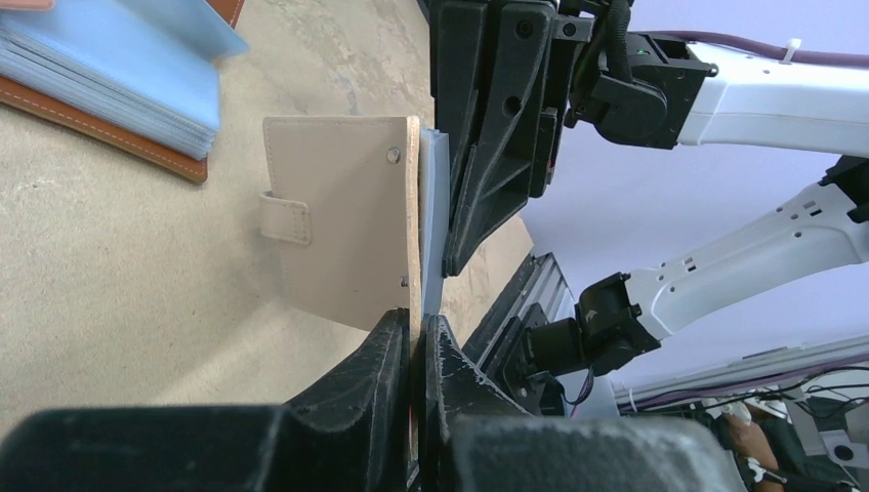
On screen, relative to the brown wallet at <23, 97>, is the beige cover at <339, 207> up or down? -> down
Camera stays still; the brown wallet at <23, 97> moves. Right or left to be horizontally centred? -> right
Compared with the brown wallet at <23, 97>, is the beige cover at <339, 207> on the right or the left in the picture? -> right
